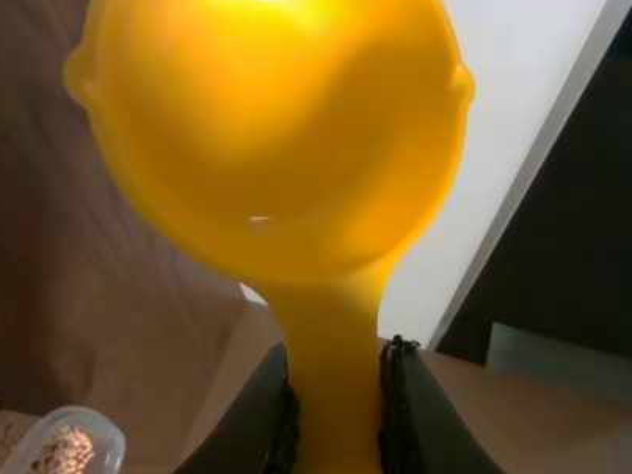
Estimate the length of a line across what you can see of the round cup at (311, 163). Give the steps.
True size: about 5.9 cm
Edges: (177, 246), (466, 69)
Size in the image = sqrt((466 - 177)^2 + (246 - 69)^2) = 339 px
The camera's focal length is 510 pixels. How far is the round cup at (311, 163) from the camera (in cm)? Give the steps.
Distance from the camera = focal length * true size / size in the image = 510 * 5.9 / 339 = 8.9 cm
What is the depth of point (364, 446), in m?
0.08
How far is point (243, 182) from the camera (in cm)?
9.0
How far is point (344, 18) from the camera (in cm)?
9.7
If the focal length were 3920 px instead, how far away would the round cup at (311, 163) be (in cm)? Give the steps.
Distance from the camera = focal length * true size / size in the image = 3920 * 5.9 / 339 = 68.2 cm
